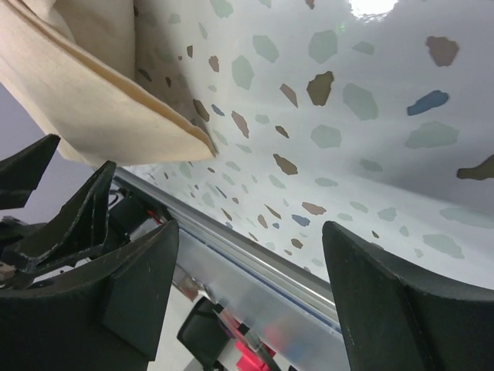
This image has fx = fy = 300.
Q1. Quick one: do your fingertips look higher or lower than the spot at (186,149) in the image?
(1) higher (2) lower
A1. (2) lower

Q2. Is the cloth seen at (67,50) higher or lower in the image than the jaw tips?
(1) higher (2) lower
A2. (1) higher

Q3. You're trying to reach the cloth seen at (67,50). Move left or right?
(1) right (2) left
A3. (2) left

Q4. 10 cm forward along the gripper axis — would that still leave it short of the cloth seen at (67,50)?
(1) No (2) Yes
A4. (1) No

